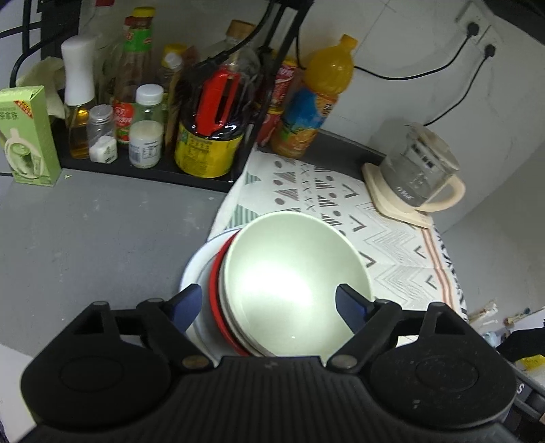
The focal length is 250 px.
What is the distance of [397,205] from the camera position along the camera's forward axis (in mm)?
536

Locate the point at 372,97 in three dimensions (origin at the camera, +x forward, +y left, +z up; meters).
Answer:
(0.494, -0.236, 0.298)

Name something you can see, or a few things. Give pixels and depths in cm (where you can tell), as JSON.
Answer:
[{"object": "patterned cloth", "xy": [382, 232], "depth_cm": 51.2}, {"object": "red dish", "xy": [215, 290], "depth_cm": 20.7}, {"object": "pale green bowl", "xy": [293, 273], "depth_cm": 27.9}, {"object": "white plate", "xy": [194, 269], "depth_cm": 28.4}, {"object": "green carton", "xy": [27, 136]}, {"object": "grey counter", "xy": [102, 239], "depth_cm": 29.4}]

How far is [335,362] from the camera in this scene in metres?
0.060

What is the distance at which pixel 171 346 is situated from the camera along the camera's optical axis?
0.217 ft

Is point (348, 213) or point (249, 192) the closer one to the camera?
point (249, 192)

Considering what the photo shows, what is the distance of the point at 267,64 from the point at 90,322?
0.377 m

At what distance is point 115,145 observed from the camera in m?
0.334

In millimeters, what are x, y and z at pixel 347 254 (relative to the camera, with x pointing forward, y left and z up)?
(264, -84, -30)

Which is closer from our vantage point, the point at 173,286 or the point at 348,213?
the point at 173,286

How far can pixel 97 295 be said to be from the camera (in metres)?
0.253

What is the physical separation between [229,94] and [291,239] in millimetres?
201

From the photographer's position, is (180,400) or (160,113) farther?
(160,113)

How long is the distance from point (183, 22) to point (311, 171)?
0.399 m

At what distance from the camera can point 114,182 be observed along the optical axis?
345mm

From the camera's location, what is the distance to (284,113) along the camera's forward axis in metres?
0.464

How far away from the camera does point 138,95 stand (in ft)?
0.899

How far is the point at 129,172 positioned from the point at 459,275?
4.432 ft
